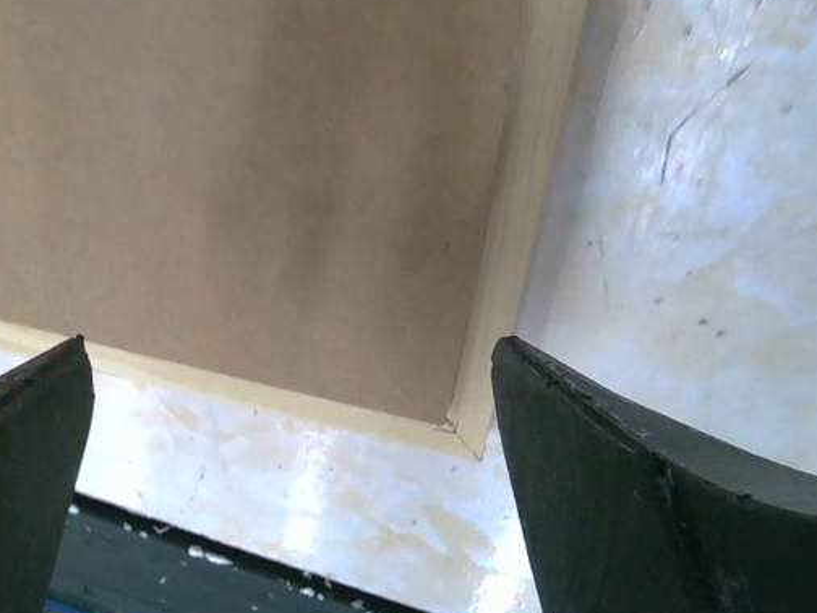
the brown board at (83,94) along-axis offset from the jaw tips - 8 cm
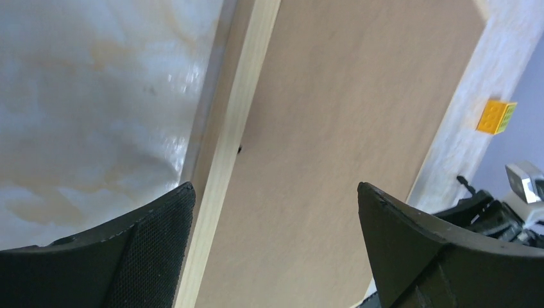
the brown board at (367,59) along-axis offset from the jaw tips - 12 cm
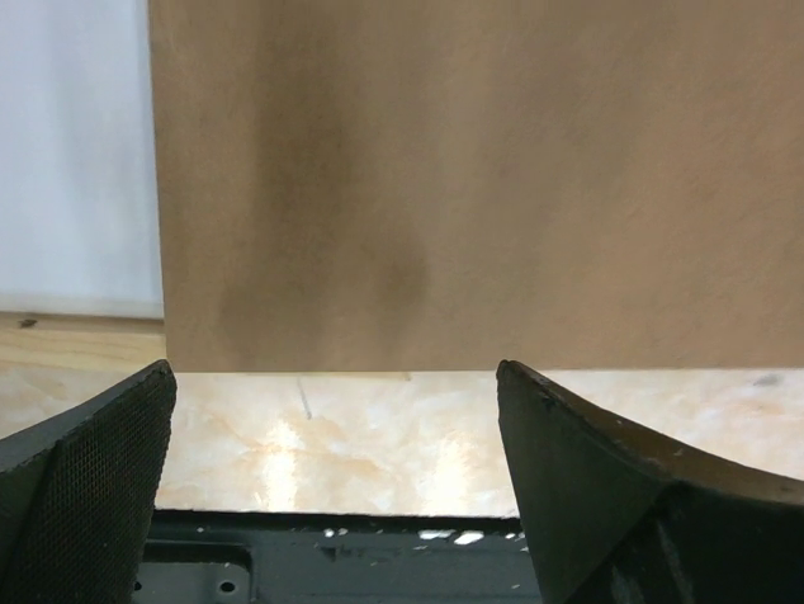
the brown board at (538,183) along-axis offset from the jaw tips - 6 cm
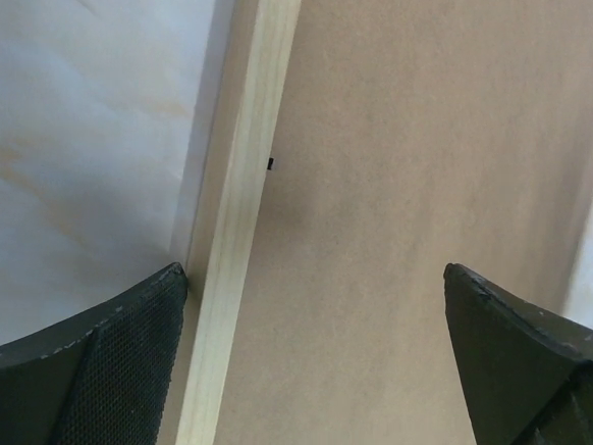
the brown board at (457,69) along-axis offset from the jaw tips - 12 cm
